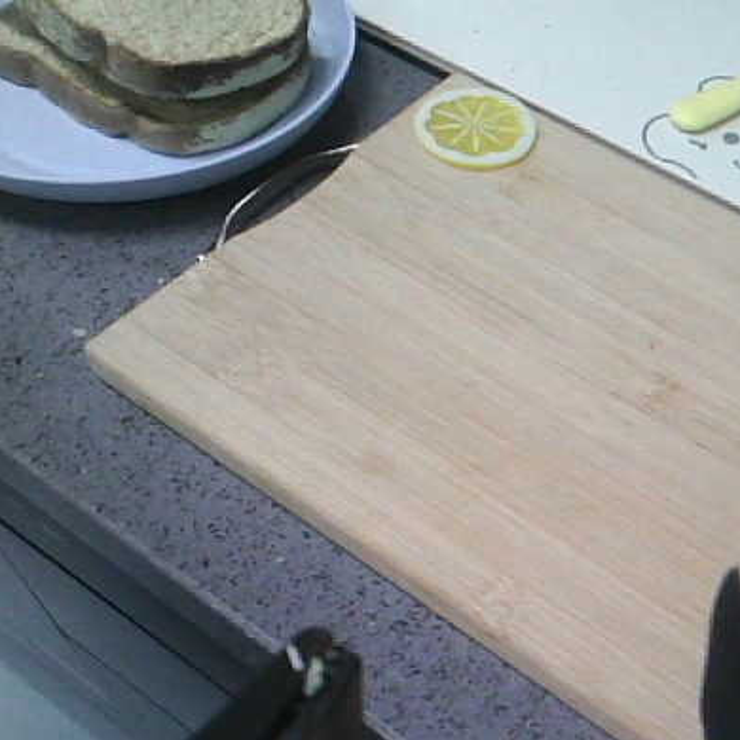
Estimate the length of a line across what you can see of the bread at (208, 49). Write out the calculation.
Real span ≈ 10.6 cm
Edges: (61, 49), (304, 49)
Span in the image = 304 − 61 = 243 px
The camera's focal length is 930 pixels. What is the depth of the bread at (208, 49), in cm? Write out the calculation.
Distance from the camera = focal length × real span / span in the image = 930 × 10.6 / 243 = 40.6 cm
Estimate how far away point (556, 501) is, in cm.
33.5
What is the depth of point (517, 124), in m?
0.451
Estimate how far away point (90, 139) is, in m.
0.443
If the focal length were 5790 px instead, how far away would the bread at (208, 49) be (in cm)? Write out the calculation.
Distance from the camera = focal length × real span / span in the image = 5790 × 10.6 / 243 = 252.6 cm
